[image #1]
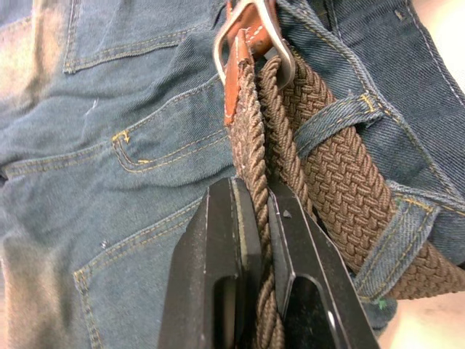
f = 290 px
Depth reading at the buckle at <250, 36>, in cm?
About 10.2 cm
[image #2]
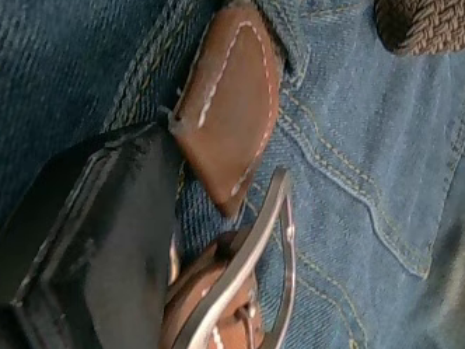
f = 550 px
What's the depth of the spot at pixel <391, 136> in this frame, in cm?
About 21.6 cm
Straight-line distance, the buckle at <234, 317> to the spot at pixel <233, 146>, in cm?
About 3.3 cm
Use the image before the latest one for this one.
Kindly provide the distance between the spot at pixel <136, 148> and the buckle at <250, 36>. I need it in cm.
About 9.7 cm
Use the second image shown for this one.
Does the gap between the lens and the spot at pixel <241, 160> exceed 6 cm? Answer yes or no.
Yes
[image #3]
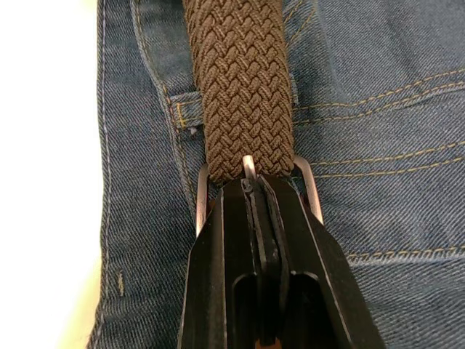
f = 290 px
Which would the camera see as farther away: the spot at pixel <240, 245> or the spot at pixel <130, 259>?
The spot at pixel <130, 259>
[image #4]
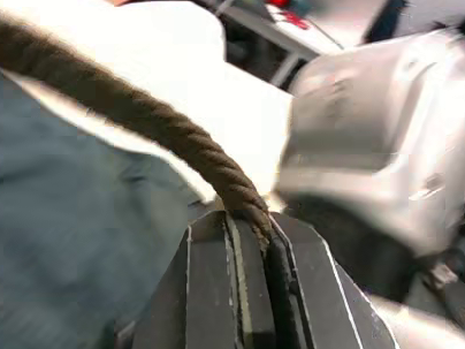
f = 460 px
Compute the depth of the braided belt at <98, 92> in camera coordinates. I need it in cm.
About 7.4 cm
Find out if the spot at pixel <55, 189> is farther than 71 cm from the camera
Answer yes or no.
No
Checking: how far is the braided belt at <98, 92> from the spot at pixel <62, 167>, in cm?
About 25.0 cm
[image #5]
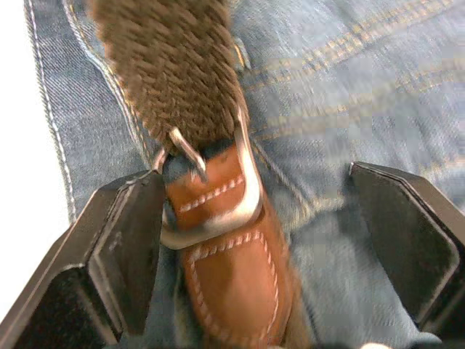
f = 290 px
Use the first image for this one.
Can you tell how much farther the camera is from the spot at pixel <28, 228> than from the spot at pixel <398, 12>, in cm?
About 5.8 cm
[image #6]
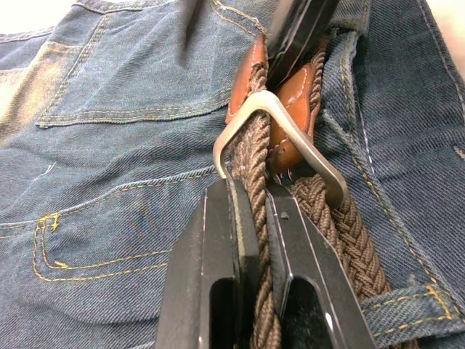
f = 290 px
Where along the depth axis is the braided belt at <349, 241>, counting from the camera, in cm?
About 8.3 cm
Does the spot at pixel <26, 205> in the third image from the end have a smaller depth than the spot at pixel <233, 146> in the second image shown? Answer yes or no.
No
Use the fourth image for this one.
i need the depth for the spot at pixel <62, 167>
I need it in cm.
About 30.6 cm
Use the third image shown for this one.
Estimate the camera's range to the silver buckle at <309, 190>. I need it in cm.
About 8.7 cm
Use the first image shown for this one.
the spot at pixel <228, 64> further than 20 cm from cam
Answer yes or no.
No
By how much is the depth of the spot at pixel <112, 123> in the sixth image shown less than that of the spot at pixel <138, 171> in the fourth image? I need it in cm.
15.5 cm
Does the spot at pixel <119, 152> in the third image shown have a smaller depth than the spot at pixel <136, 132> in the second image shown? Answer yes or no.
No
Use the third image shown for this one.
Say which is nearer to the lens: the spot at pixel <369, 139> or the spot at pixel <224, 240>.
The spot at pixel <224, 240>
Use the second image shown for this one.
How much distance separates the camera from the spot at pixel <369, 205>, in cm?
About 20.9 cm
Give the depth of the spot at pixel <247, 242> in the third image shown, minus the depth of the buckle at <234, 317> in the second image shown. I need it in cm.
-4.6 cm
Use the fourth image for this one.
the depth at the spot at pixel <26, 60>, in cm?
About 7.1 cm
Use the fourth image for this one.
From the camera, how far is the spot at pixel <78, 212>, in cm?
About 27.7 cm
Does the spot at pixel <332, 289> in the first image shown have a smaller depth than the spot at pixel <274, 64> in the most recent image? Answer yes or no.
Yes
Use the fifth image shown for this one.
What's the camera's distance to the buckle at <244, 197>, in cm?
About 9.3 cm
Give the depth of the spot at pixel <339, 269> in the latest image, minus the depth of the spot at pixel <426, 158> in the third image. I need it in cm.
-3.8 cm
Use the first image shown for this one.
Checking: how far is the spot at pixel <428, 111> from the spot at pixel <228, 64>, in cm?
About 8.4 cm
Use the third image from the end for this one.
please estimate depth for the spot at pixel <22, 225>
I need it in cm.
About 25.1 cm
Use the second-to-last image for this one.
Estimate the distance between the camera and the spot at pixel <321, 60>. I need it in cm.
About 12.1 cm
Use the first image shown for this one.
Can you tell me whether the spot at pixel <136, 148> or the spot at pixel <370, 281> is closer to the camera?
The spot at pixel <370, 281>
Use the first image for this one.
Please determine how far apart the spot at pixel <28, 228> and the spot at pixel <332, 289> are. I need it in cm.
About 20.0 cm
